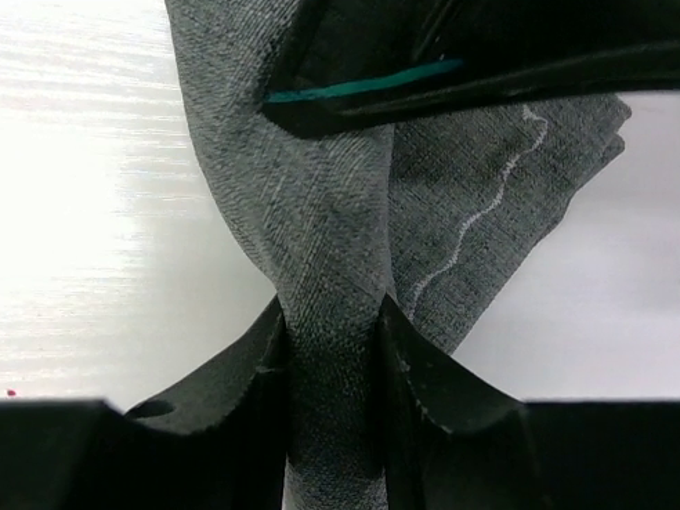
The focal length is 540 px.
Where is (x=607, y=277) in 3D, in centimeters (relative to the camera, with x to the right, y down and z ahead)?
(9.5, 0.8, 19.1)

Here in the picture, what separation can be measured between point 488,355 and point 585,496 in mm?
158

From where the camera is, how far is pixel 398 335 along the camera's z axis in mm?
118

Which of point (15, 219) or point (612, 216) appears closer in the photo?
point (15, 219)

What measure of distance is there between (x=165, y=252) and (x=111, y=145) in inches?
1.24

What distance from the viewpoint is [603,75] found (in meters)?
0.081

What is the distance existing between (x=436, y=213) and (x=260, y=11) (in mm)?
78

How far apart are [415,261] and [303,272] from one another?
5.1 cm

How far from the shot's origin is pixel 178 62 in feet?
0.430

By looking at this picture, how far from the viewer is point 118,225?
0.473 ft

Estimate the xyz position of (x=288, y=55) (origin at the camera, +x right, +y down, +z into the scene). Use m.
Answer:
(-0.010, -0.039, 0.105)

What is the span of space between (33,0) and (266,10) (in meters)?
0.059

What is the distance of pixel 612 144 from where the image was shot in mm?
175

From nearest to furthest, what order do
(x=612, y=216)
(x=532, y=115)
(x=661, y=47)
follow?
1. (x=661, y=47)
2. (x=532, y=115)
3. (x=612, y=216)

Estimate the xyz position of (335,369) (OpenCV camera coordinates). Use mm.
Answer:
(-1, 26, 126)

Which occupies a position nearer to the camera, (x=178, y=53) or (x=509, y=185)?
(x=178, y=53)

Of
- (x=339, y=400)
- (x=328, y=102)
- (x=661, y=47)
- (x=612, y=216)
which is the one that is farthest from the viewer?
(x=612, y=216)

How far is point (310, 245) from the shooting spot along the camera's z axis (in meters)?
0.123

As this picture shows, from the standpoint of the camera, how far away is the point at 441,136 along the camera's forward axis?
15.7 cm

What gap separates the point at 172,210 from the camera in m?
0.147

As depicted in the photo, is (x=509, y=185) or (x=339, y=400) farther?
(x=509, y=185)

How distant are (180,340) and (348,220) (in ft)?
0.219

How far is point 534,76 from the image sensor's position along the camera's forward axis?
87mm
